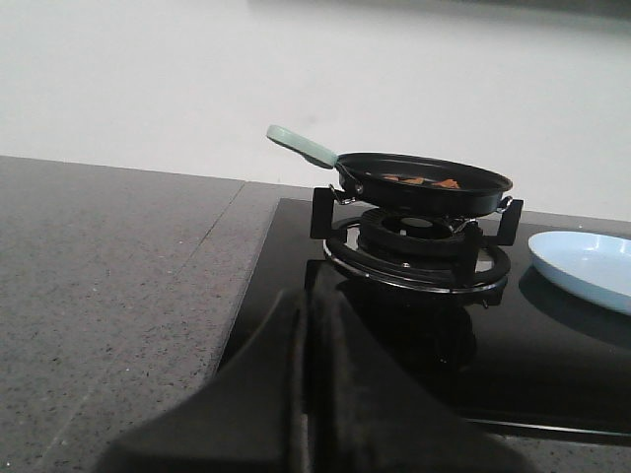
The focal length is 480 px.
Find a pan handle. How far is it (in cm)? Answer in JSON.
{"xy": [318, 155], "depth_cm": 39.1}
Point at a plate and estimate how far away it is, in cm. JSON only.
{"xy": [588, 265], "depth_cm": 48.9}
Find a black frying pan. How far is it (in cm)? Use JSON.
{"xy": [485, 197], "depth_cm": 39.5}
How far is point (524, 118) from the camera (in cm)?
71.3
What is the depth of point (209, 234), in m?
0.503
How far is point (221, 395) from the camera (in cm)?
7.0
